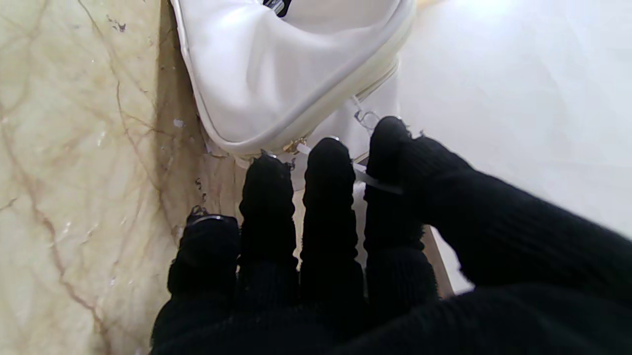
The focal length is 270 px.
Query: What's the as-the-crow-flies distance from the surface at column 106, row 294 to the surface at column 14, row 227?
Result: 4.7 centimetres.
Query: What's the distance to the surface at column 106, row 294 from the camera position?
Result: 12.3 centimetres.
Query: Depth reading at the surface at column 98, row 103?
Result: 13.9 centimetres.
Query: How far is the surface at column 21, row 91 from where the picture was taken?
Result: 10.5 centimetres.
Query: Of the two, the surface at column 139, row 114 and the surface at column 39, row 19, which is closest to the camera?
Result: The surface at column 39, row 19.
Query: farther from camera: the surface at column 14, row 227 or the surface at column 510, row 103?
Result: The surface at column 510, row 103.
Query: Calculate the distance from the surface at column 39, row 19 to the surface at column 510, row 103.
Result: 69.3 centimetres.
